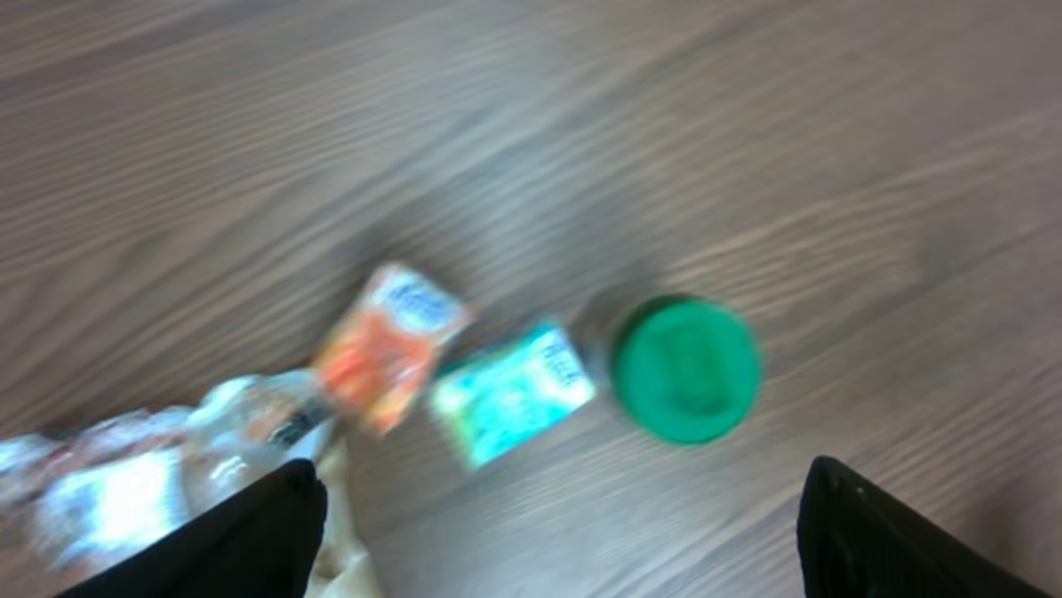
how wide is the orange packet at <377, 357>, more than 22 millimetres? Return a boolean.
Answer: true
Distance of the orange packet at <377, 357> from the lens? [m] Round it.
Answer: around 0.27 metres
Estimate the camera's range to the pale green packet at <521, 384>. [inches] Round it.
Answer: around 11 inches
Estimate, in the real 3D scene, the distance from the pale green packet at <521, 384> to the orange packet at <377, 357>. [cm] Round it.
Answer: around 7 centimetres
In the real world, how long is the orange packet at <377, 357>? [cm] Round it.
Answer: around 8 centimetres
